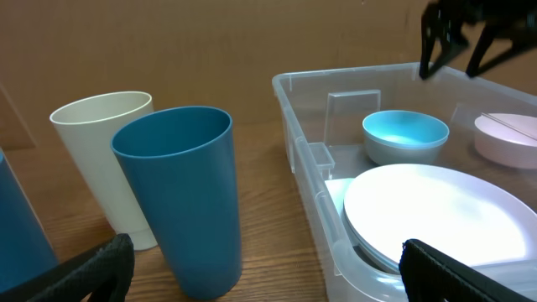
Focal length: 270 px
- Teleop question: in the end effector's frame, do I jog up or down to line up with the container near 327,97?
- Down.
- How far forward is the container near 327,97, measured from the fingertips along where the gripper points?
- 15.0 inches.
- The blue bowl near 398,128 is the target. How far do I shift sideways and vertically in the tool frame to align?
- Right 8.2 inches and down 3.4 inches.
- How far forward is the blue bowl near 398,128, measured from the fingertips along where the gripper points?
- 13.4 inches.
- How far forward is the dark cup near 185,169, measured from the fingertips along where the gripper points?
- 3.2 inches.
